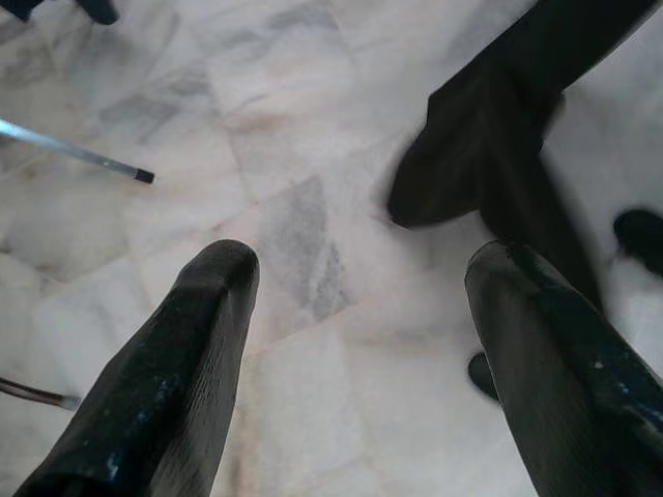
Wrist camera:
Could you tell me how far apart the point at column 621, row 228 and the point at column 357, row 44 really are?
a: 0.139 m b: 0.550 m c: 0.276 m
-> b
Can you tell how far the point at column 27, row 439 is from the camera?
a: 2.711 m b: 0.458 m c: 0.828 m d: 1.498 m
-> c
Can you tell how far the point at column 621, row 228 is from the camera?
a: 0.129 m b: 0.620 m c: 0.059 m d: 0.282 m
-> b
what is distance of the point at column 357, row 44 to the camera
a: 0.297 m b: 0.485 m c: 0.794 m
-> c
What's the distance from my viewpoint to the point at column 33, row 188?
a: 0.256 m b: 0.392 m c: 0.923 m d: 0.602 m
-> c
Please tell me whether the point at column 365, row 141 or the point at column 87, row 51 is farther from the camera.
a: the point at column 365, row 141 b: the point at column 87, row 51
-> b
